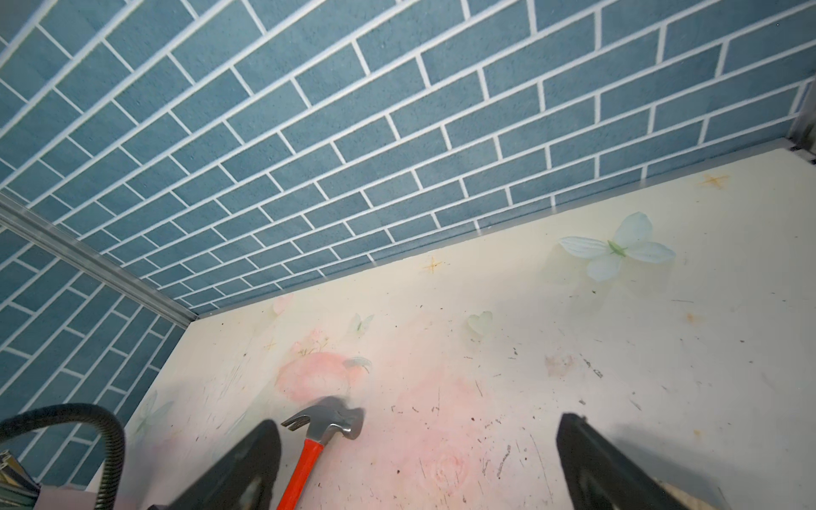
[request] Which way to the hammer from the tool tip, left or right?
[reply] Left
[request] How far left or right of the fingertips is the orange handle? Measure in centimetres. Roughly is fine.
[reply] 12 cm to the left
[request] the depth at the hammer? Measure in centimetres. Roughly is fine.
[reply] 37 cm
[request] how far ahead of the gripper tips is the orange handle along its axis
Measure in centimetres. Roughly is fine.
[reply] 15 cm
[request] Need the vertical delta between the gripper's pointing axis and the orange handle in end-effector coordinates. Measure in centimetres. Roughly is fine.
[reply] 25 cm down
